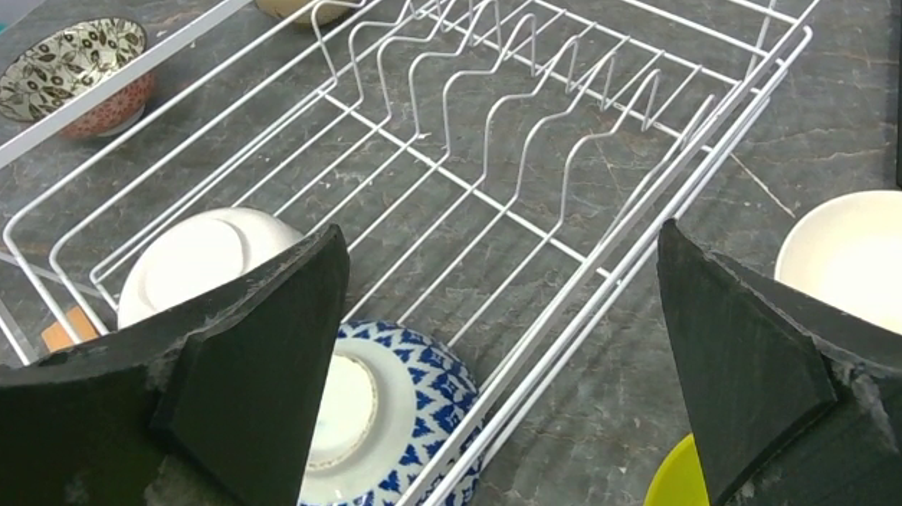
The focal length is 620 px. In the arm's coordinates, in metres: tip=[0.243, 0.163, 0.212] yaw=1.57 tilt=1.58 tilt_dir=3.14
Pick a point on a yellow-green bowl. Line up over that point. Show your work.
Yellow-green bowl: at (669, 483)
Going straight down, the gripper lands at: (562, 464)
Offset right in the image ≈ 0.046 m
Offset up in the image ≈ -0.020 m
Image right, in the arm's axes = (cos(yaw), sin(yaw)) = (cos(1.57), sin(1.57)) = (0.001, 1.000)
Image up, in the arm's axes = (-sin(yaw), cos(yaw)) = (-1.000, 0.001)
Move = offset right * image right + offset up * image up = 0.046 * (0.001, 1.000) + (-0.020) * (-1.000, 0.001) = (0.020, 0.046) m
Goal = tip + move = (0.243, 0.163) + (0.020, 0.046) = (0.263, 0.209) m
Length of the move = sqrt(0.020^2 + 0.046^2) = 0.050 m
Lined up already (within 0.02 m)? 0.050 >= 0.02, so no
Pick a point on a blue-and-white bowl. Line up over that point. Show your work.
Blue-and-white bowl: at (397, 388)
Going straight down, the gripper lands at: (562, 464)
Offset right in the image ≈ -0.064 m
Offset up in the image ≈ 0.014 m
Image right, in the arm's axes = (cos(yaw), sin(yaw)) = (cos(1.57), sin(1.57)) = (0.001, 1.000)
Image up, in the arm's axes = (-sin(yaw), cos(yaw)) = (-1.000, 0.001)
Move = offset right * image right + offset up * image up = -0.064 * (0.001, 1.000) + 0.014 * (-1.000, 0.001) = (-0.014, -0.064) m
Goal = tip + move = (0.243, 0.163) + (-0.014, -0.064) = (0.229, 0.099) m
Length of the move = sqrt((-0.014)^2 + (-0.064)^2) = 0.066 m
Lined up already (within 0.02 m)? 0.066 >= 0.02, so no
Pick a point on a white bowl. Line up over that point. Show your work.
White bowl: at (898, 256)
Going straight down, the gripper lands at: (562, 464)
Offset right in the image ≈ 0.174 m
Offset up in the image ≈ 0.079 m
Image right, in the arm's axes = (cos(yaw), sin(yaw)) = (cos(1.57), sin(1.57)) = (0.001, 1.000)
Image up, in the arm's axes = (-sin(yaw), cos(yaw)) = (-1.000, 0.001)
Move = offset right * image right + offset up * image up = 0.174 * (0.001, 1.000) + 0.079 * (-1.000, 0.001) = (-0.079, 0.174) m
Goal = tip + move = (0.243, 0.163) + (-0.079, 0.174) = (0.164, 0.337) m
Length of the move = sqrt((-0.079)^2 + 0.174^2) = 0.191 m
Lined up already (within 0.02 m)? 0.191 >= 0.02, so no
